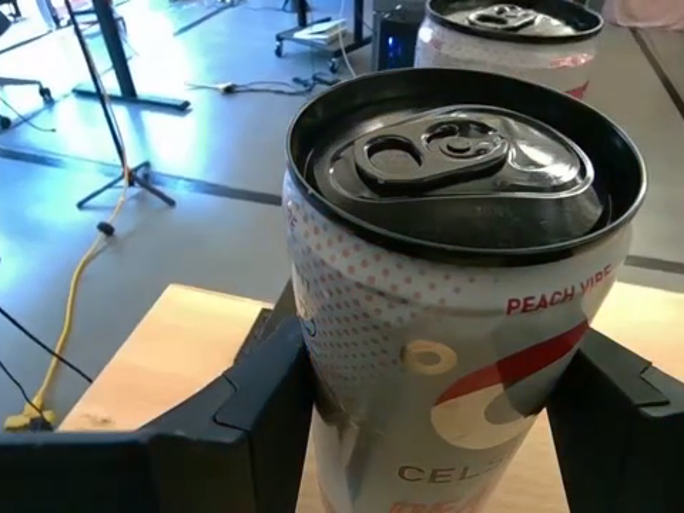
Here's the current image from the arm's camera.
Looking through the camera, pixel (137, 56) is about 134.5 in away.
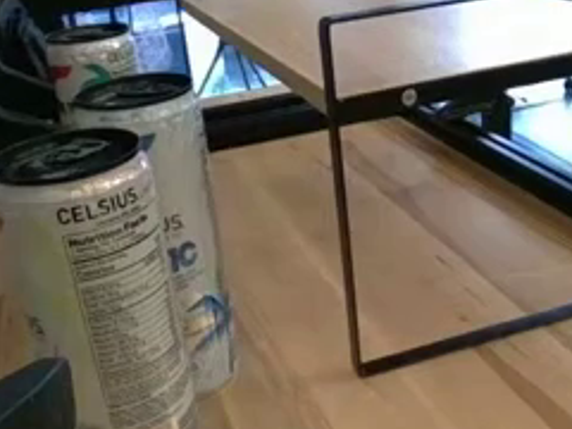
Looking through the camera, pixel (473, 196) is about 23.2 in away.
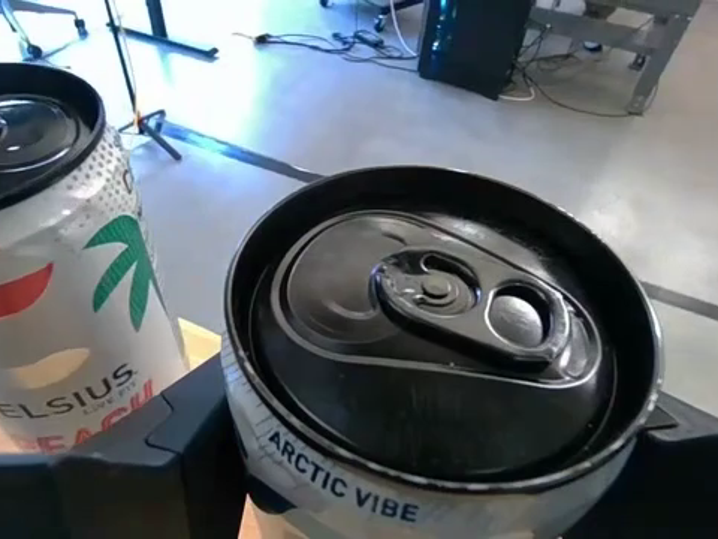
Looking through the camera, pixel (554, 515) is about 2.4 in away.
